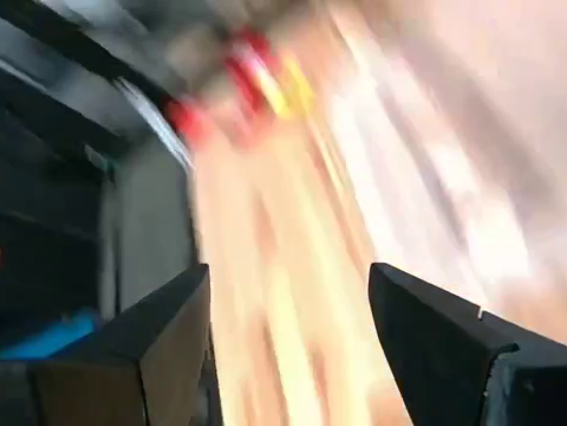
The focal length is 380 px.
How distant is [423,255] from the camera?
0.365 meters

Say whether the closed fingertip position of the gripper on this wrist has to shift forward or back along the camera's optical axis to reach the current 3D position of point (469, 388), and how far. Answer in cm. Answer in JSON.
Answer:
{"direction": "back", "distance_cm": 4.4}

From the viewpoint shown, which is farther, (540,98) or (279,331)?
(279,331)

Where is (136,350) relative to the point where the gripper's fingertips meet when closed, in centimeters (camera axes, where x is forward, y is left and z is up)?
(-5.1, 2.7, -0.3)

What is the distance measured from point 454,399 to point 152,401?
0.173 ft

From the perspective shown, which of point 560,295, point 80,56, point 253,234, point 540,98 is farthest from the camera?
point 80,56

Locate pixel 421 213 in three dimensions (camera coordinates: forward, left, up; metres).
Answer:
(0.378, -0.132, -0.001)

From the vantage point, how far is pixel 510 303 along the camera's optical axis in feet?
1.025

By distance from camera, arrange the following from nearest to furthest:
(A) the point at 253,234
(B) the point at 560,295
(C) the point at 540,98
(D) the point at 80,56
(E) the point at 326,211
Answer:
(B) the point at 560,295 < (C) the point at 540,98 < (E) the point at 326,211 < (A) the point at 253,234 < (D) the point at 80,56

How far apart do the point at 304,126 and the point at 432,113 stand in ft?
0.541

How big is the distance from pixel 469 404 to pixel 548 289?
290 mm

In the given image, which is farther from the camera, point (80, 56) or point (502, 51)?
point (80, 56)

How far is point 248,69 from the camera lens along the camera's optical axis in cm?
61.1

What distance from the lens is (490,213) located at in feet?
1.120

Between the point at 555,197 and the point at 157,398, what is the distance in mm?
349

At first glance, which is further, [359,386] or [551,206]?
[359,386]

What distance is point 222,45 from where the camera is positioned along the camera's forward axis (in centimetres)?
66.7

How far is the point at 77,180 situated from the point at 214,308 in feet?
7.301

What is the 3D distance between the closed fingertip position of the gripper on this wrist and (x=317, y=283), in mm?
323

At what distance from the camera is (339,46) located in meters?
0.512

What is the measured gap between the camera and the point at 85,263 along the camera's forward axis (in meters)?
2.165

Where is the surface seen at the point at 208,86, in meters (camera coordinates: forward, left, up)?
(0.681, 0.136, 0.227)

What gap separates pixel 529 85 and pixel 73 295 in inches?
88.31

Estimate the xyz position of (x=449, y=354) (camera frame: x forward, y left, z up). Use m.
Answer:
(0.071, -0.030, -0.026)

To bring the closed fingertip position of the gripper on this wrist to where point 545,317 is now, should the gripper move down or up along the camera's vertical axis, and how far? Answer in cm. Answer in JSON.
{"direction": "down", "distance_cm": 6.0}

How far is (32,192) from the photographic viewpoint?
209.4cm

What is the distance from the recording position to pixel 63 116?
8.052 ft
